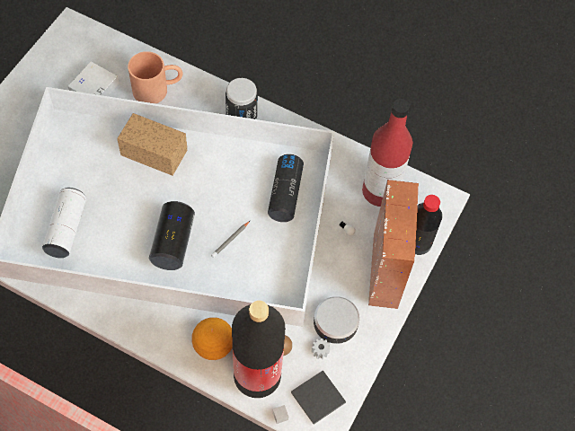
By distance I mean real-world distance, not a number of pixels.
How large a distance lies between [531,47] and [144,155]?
1.567 meters

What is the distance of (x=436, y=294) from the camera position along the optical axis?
8.473ft

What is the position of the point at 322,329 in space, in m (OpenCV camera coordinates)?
(0.064, 0.211, 1.767)

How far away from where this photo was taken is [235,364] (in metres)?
1.638

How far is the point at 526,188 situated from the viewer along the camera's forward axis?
9.039 feet

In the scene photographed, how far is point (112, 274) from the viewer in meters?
1.840

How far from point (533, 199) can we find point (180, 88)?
1.181m

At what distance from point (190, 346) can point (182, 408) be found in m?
0.679

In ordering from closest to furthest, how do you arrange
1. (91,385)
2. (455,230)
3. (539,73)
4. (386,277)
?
(386,277) → (91,385) → (455,230) → (539,73)

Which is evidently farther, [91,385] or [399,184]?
[91,385]

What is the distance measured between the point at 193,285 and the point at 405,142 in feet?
1.603

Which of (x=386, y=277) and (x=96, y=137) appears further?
(x=96, y=137)

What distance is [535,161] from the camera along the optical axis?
110.26 inches

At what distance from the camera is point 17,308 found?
2.521m

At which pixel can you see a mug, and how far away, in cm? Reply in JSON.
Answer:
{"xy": [146, 70], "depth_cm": 204.7}

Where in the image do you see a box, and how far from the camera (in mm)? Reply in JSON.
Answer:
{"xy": [393, 244], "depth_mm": 1656}

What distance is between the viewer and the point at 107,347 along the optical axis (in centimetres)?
247.7

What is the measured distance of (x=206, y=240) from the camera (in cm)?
188.3

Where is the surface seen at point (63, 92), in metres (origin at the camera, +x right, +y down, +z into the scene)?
(-0.461, -0.254, 1.956)
